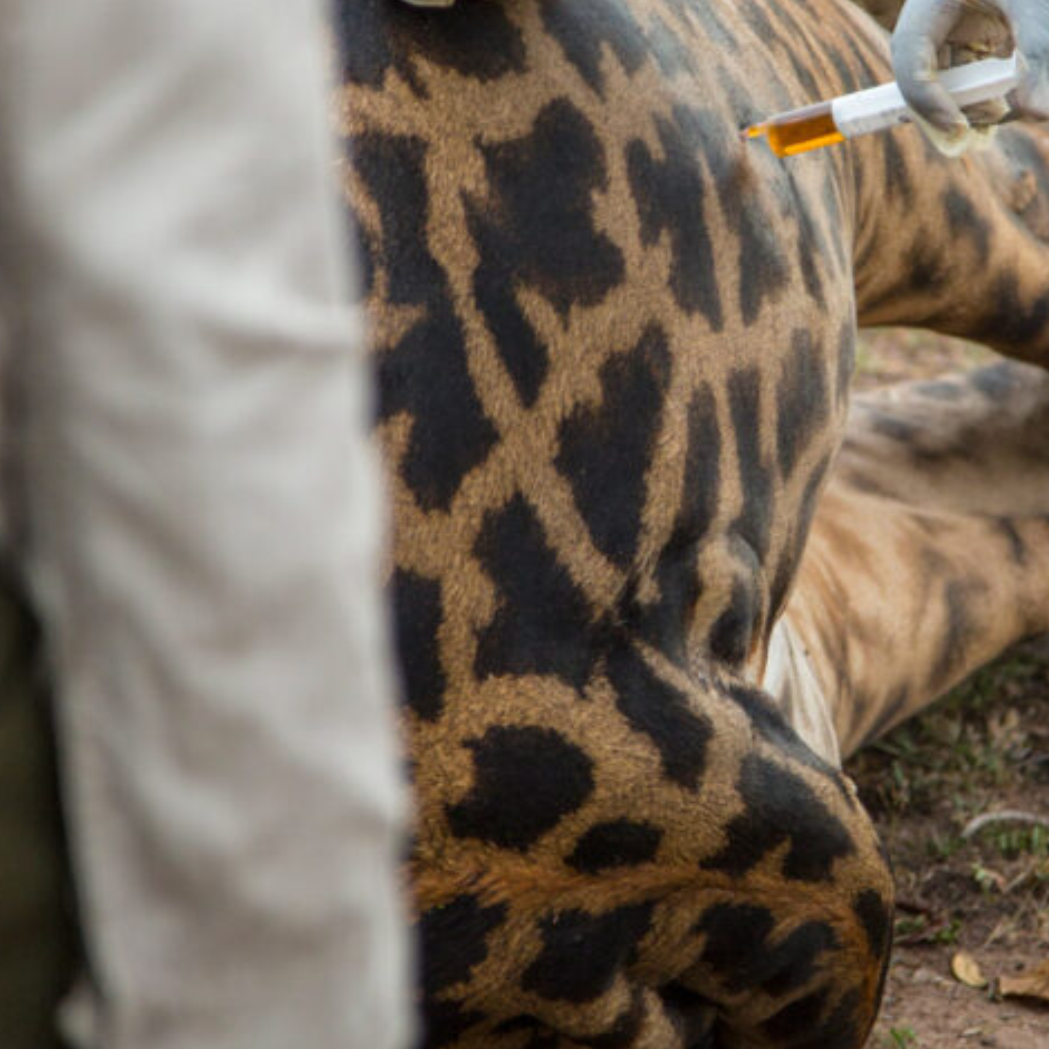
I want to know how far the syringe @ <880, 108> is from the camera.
~216.1 cm.
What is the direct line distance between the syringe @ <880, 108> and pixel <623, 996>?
~50.5 cm.
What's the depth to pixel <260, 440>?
~137.3 cm.
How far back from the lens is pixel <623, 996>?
~215.3 cm.
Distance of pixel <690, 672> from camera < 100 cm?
No.
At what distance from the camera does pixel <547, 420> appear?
~208.6 cm.
